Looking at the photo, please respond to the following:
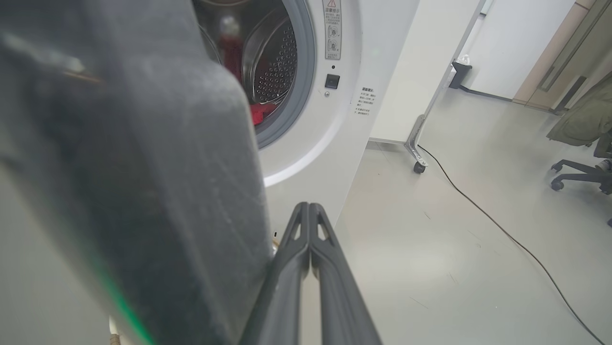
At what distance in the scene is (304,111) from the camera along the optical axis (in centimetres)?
38.7

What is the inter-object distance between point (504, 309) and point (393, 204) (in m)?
0.482

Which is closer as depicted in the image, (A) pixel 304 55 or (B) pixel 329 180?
(A) pixel 304 55

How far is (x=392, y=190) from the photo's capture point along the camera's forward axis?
3.392ft

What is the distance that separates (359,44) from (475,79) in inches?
110.43

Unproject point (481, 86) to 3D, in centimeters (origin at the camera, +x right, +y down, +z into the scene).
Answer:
(184.2, -101.8, 241.5)

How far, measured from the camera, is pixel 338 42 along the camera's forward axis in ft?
1.062

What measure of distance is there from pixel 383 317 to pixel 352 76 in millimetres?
569

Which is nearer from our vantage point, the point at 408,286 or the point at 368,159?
the point at 408,286

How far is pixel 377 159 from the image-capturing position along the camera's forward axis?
1.202 metres

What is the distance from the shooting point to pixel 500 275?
2.664 ft

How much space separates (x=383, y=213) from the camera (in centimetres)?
89.9

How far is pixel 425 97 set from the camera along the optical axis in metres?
0.988

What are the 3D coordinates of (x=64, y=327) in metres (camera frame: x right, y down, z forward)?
(-0.431, 0.259, 0.381)

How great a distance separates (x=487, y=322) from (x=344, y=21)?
858mm

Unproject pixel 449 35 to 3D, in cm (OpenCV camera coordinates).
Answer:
(52.5, -54.2, 84.2)

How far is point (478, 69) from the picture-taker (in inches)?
91.44

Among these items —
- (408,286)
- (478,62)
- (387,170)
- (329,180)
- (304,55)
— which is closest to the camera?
(304,55)

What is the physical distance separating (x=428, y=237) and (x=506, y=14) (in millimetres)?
2485

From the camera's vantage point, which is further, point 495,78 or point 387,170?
point 495,78

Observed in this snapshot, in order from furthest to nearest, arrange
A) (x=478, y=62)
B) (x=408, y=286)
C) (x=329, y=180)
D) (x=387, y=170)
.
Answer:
(x=478, y=62) > (x=387, y=170) > (x=408, y=286) > (x=329, y=180)

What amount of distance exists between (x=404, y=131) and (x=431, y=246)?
1.788 ft

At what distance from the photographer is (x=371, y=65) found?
13.45 inches
